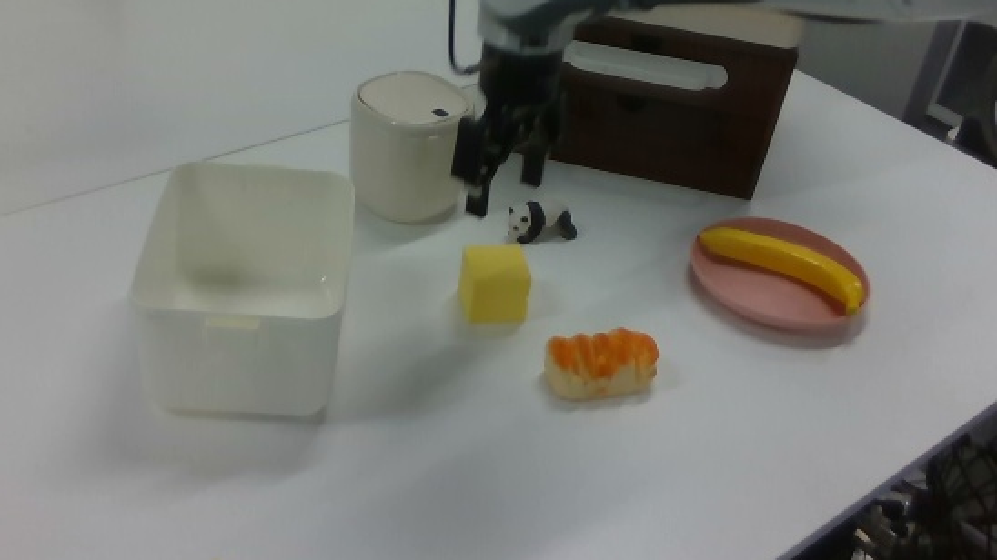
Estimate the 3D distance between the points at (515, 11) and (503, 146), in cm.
21.4
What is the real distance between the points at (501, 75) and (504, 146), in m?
0.069
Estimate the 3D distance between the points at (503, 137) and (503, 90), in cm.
4.9
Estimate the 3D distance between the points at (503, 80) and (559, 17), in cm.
17.8
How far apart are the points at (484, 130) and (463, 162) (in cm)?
4.5
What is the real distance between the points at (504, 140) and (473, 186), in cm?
5.2
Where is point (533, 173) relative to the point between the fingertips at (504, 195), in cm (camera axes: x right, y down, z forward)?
3.1, -2.2, 2.3
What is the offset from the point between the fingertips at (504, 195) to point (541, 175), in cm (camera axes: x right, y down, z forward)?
3.8, -2.0, 1.7
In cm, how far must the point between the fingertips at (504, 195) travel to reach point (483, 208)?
5.0
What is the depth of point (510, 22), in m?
0.844
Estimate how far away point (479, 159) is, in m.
1.000
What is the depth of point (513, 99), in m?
0.996
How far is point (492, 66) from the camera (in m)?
0.995
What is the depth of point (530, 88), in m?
0.991
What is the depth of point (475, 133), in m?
0.991
